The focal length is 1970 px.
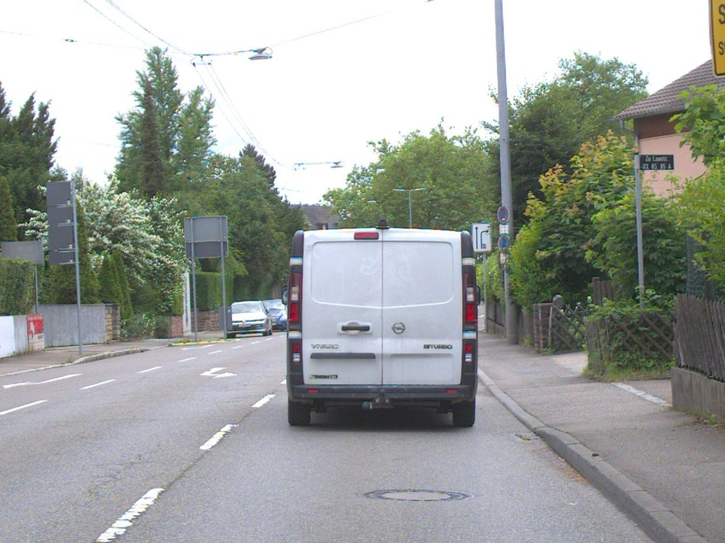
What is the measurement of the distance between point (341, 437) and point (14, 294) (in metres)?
28.4

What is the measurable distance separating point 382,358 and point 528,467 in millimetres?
3226

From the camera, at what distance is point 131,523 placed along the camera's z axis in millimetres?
11562

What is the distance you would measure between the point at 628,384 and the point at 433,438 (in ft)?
24.6

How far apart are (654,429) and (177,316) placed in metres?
56.1

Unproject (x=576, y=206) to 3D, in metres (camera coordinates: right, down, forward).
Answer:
(4.45, -1.35, 40.82)

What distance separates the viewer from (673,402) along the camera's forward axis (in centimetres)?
2060

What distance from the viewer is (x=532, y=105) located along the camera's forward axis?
4667 cm

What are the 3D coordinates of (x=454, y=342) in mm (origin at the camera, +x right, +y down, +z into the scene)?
(852, 651, 18150)

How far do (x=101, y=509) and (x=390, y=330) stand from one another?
6.20 meters

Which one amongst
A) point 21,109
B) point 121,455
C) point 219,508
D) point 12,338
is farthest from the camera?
point 21,109

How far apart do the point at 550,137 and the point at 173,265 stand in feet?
100

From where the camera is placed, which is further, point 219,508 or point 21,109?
point 21,109

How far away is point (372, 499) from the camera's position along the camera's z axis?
12.9 m

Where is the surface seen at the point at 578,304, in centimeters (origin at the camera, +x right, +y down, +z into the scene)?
(405, 62, 3683)

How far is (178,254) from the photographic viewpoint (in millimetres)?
69340

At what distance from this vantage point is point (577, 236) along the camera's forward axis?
4021 centimetres

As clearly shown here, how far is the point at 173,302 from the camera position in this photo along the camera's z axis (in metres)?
69.9

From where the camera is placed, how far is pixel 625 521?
38.6ft

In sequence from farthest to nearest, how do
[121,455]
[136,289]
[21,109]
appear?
[21,109], [136,289], [121,455]

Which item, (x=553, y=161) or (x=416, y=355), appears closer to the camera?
(x=416, y=355)

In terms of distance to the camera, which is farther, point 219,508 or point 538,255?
point 538,255

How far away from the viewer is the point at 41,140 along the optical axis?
249ft
